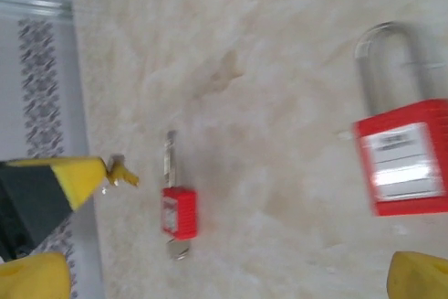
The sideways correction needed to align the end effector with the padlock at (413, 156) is 3 inches to the right.
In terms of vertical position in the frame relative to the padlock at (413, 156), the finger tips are further down.
